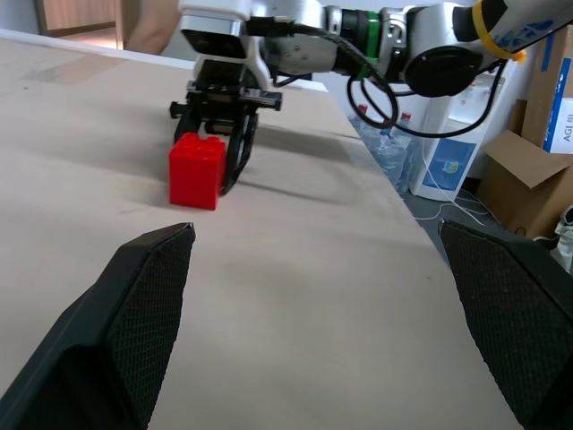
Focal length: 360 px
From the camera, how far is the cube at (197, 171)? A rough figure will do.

23 centimeters.

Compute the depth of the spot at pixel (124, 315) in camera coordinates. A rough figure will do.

6 centimeters.

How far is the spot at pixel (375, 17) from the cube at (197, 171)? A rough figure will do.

23 centimeters.

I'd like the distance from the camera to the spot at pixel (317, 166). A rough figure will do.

34 centimeters.

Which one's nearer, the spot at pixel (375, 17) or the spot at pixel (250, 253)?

The spot at pixel (250, 253).

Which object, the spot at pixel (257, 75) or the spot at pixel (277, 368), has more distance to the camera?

The spot at pixel (257, 75).

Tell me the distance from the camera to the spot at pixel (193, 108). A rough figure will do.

29 centimeters.

